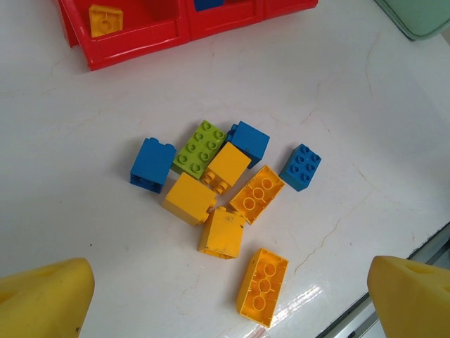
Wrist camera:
[request] Looking from the bottom of the picture upward, is the yellow brick near <190, 200> seen later than the green brick near <202, 147>?
[1] no
[2] yes
[reply] 1
[request] Suppose the wrist-camera picture is spun 180 degrees. Of the green brick near <202, 147> or the yellow brick near <190, 200>, which ends up closer to the image's bottom?
[1] the green brick
[2] the yellow brick
[reply] 1
